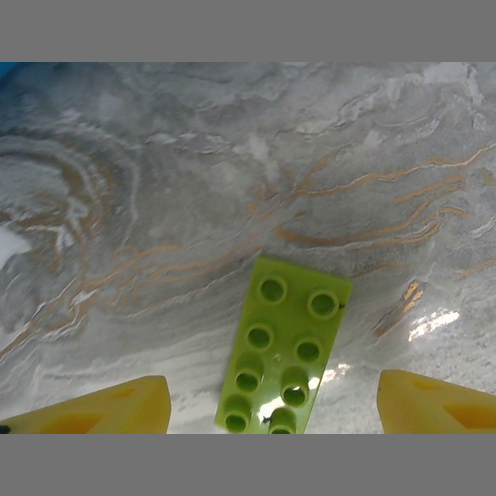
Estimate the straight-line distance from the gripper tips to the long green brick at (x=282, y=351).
Around 1.7 cm
